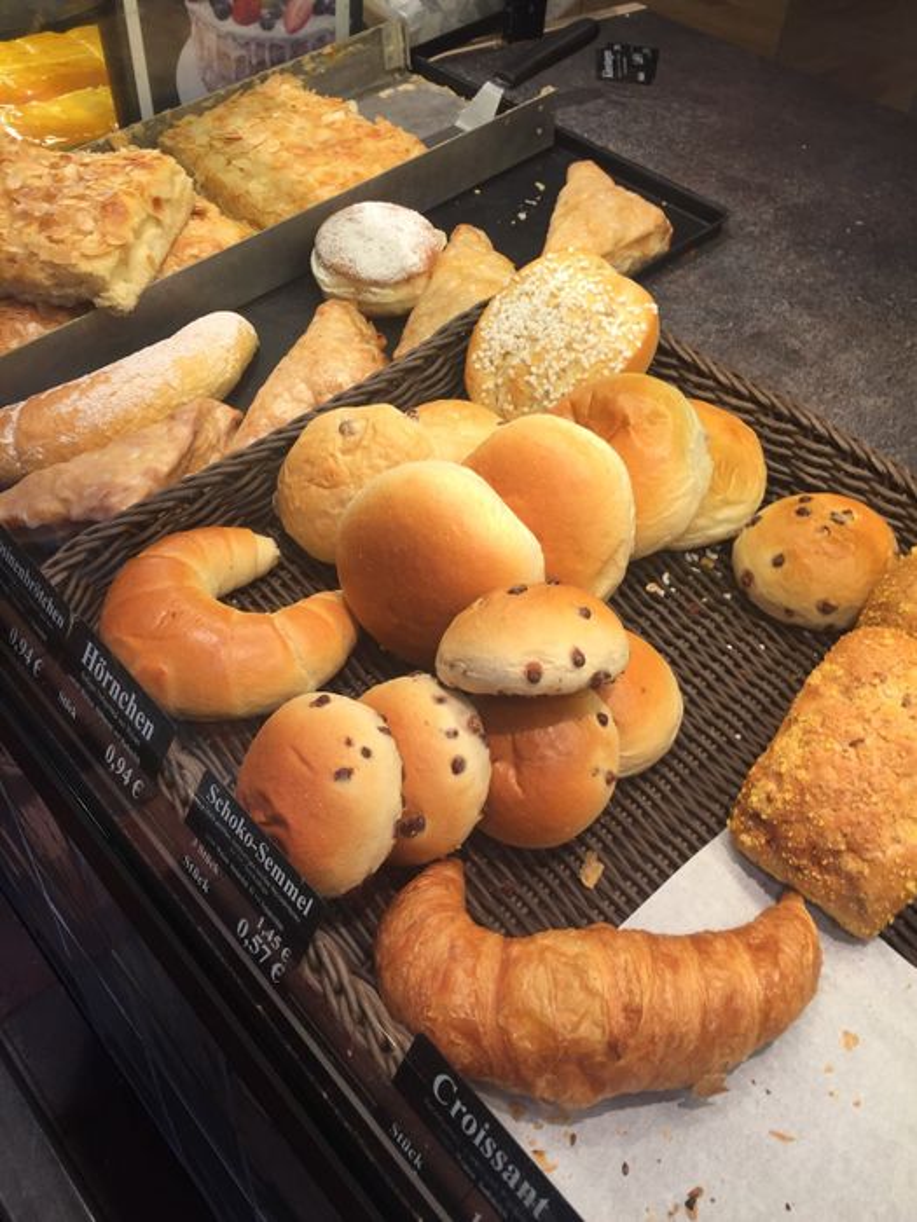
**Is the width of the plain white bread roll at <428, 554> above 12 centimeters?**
No.

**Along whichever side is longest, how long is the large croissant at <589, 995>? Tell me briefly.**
I'd guess 16.0 centimeters.

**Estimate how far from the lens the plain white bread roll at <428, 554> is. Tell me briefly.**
The plain white bread roll at <428, 554> sits about 70.4 centimeters away.

